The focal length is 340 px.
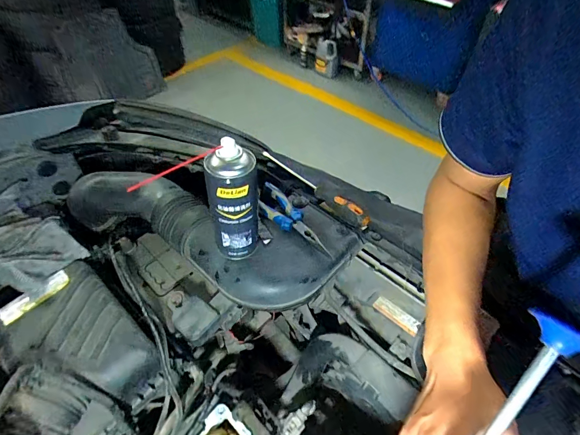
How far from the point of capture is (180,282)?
61.7 centimetres

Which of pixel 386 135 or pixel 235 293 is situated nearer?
pixel 235 293

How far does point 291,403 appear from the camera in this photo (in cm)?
58.7

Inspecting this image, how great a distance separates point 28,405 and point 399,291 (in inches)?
21.16

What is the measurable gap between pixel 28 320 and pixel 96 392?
163 millimetres

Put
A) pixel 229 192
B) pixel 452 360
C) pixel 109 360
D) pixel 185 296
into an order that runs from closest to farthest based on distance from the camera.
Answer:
1. pixel 452 360
2. pixel 229 192
3. pixel 109 360
4. pixel 185 296

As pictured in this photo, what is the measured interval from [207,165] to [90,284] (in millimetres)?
313

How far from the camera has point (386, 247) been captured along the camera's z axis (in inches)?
21.55

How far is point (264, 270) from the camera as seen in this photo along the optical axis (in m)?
0.49

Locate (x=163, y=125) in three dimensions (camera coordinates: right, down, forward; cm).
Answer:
(-25.7, -18.6, 68.4)

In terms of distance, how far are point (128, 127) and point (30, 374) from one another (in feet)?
1.52

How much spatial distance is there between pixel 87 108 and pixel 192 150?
0.727ft

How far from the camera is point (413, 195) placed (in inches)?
51.47

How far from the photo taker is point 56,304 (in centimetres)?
51.1

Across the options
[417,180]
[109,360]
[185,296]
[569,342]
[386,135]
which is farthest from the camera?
[386,135]

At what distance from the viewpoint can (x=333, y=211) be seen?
0.58 m

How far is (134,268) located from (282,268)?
314 millimetres

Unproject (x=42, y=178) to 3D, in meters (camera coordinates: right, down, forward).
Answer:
(-0.473, -0.075, 0.645)

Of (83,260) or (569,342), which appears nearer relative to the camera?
(569,342)

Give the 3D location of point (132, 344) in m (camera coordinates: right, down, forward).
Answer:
(-0.223, 0.180, 0.479)

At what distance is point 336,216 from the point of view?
1.866 ft

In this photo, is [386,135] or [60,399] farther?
[386,135]

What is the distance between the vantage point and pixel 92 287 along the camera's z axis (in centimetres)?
54.2
